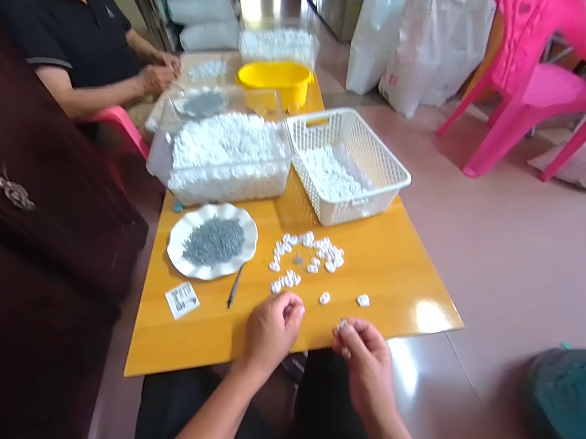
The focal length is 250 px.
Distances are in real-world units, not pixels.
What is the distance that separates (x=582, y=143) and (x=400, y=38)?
3.592ft

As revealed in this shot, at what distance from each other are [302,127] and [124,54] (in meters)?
0.866

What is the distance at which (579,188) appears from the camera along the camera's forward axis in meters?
1.359

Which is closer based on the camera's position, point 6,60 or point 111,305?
point 6,60

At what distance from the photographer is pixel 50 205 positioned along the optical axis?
0.655 m

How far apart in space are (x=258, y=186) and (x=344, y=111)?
0.324 metres

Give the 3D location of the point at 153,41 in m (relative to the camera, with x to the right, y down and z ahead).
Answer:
(-1.156, -1.481, 2.103)

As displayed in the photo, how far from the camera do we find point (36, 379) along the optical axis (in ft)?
2.302

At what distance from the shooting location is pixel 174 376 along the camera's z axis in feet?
1.543

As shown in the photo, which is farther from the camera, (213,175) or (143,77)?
(143,77)

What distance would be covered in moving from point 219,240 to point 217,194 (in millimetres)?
118

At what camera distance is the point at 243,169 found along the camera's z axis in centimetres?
55.9

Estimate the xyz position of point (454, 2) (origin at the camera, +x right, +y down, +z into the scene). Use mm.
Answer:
(897, -1201, 1402)

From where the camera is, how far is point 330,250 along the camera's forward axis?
1.818 ft

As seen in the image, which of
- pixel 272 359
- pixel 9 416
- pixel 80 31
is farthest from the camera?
pixel 80 31

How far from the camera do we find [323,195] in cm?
62.9

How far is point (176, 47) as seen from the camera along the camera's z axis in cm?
229.1

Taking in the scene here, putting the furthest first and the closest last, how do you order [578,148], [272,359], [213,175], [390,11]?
[390,11], [578,148], [213,175], [272,359]

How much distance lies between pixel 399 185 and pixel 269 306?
0.377 m

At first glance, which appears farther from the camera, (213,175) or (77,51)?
(77,51)

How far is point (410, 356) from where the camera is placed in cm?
92.7

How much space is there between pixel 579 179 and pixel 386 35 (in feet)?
4.455

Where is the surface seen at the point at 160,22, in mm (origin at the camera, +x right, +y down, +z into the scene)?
(-1069, -1594, 2048)
